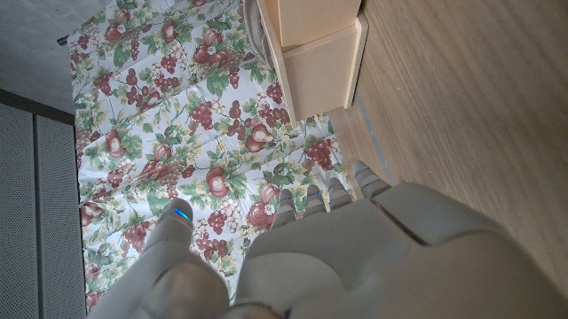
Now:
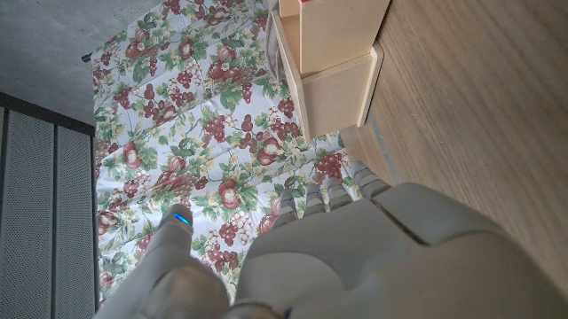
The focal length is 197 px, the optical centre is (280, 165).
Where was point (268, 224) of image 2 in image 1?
[257, 212]
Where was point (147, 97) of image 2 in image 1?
[130, 83]
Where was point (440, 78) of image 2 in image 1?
[423, 43]
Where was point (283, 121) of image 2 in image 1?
[272, 107]
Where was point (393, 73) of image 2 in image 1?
[378, 46]
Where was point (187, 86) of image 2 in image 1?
[172, 71]
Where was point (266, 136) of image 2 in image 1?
[255, 122]
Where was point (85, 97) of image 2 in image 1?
[63, 83]
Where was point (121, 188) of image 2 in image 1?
[104, 178]
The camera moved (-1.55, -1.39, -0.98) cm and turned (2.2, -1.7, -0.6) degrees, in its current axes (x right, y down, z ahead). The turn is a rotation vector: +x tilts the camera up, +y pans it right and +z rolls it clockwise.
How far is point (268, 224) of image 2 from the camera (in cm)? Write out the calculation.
Same point in image 1: (257, 212)
Lens distortion: small
Without the rotation = (257, 212) rotated by (-2.2, 1.7, 0.6) degrees = (262, 220)
Shift in x = 262 - 268 = -6 px, too small to triangulate
Depth by eye ≈ 58.6 cm
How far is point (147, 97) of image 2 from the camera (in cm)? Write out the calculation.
Same point in image 1: (130, 83)
Lens distortion: small, but non-square pixels can throw off triangulation
Depth by eye ≈ 77.2 cm
